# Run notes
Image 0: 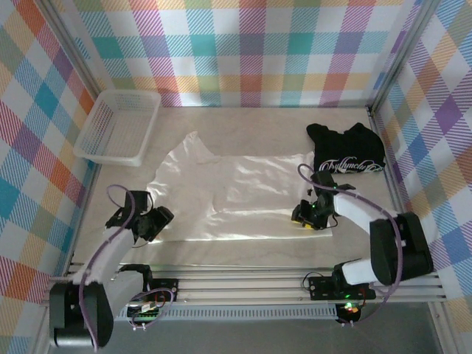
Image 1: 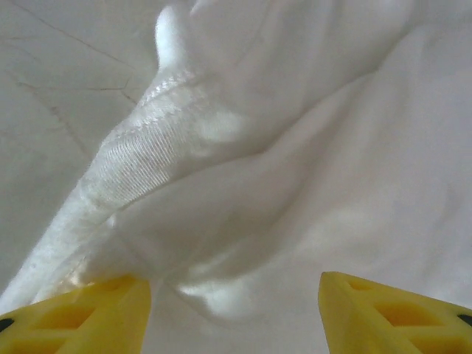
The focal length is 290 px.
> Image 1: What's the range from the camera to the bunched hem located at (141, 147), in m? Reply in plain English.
It's 0.088 m away.
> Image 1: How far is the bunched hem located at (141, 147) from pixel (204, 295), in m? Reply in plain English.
Around 0.063 m.
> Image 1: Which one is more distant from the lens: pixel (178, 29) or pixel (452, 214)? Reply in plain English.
That's pixel (452, 214).
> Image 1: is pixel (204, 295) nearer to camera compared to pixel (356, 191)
yes
